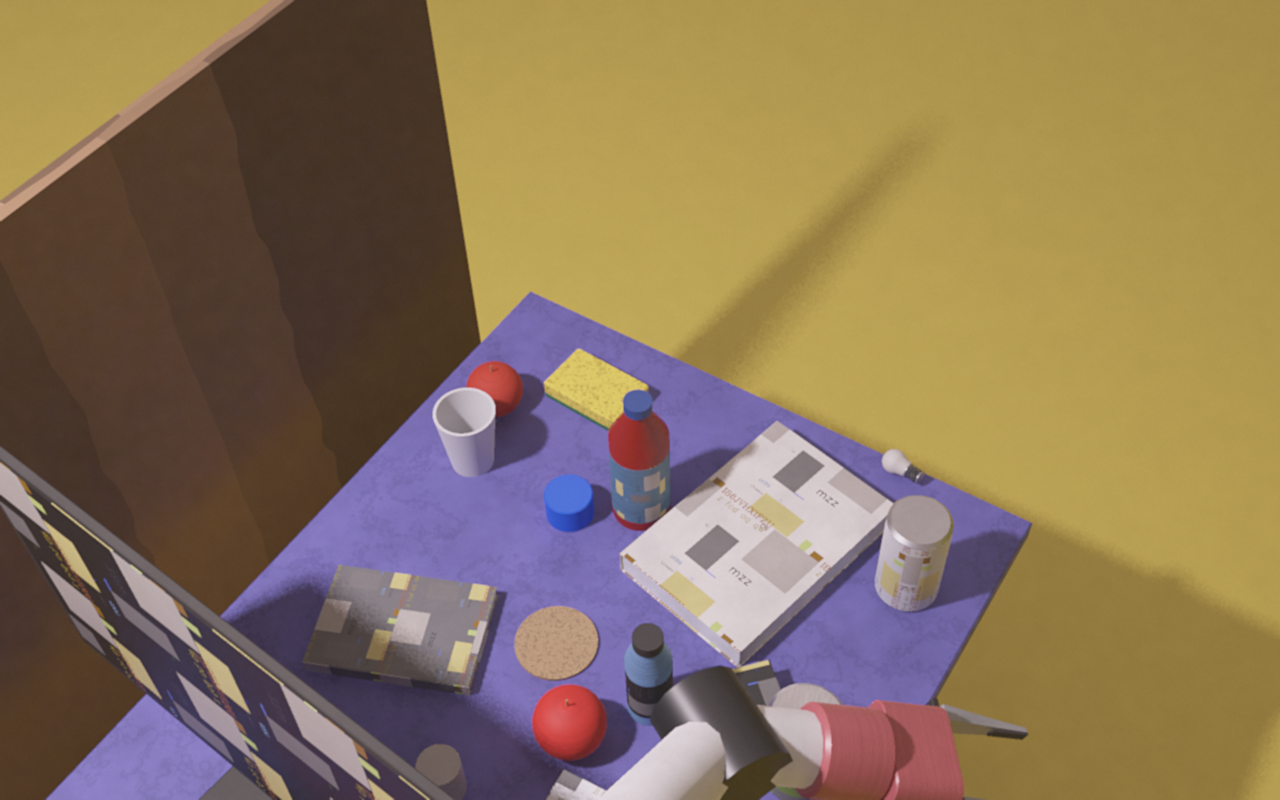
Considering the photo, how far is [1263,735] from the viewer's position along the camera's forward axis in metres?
2.04

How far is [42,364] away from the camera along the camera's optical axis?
129.0cm

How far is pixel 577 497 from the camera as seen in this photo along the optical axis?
1548 mm

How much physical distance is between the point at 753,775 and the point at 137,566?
46.7 cm

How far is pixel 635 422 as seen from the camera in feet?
4.75

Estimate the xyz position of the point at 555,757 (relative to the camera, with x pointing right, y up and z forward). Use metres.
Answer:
(-0.081, -0.341, 1.367)

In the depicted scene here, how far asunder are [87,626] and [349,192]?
1.775ft

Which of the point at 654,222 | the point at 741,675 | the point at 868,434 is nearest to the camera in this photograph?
the point at 741,675

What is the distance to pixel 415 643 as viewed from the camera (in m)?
1.46

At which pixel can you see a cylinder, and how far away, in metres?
(443, 769), 1.334 metres

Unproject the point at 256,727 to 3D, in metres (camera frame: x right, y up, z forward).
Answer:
(-0.301, -0.257, 1.122)

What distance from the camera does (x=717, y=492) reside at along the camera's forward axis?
5.098 ft

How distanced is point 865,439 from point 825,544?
36.16 inches

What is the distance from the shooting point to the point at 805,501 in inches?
60.77

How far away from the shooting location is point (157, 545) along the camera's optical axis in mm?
1542

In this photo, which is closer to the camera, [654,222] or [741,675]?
[741,675]

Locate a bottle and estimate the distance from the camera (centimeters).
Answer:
(639, 463), 146.9 centimeters

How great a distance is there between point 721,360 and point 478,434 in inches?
40.64
